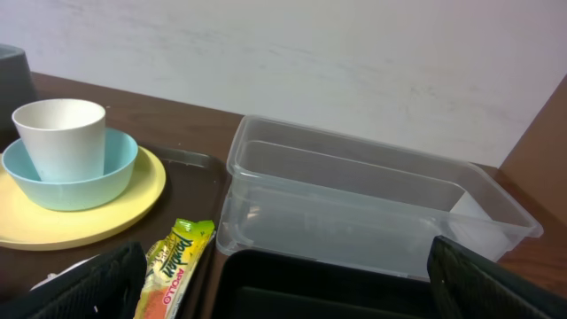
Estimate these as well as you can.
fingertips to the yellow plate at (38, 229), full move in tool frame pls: In the gripper frame, the offset from the fingertips to the yellow plate at (38, 229) is 22.9 cm to the left, 10.0 cm down and 14.2 cm forward.
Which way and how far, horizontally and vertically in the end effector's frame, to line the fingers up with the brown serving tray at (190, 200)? Go 11.1 cm to the left and 11.9 cm down.
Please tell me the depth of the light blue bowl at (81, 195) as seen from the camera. Somewhere near 27.7 cm.
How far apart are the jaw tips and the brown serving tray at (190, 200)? I'd put it at 27.5 cm.
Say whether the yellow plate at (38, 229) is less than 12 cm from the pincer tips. no
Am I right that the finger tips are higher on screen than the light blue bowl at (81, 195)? No.
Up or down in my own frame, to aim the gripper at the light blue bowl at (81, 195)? In gripper coordinates, the vertical direction toward the light blue bowl at (81, 195) is down.
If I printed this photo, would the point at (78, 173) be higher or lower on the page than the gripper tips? The point at (78, 173) is higher in the photo.
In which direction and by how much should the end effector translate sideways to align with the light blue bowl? 19.5 cm to the left, more or less.
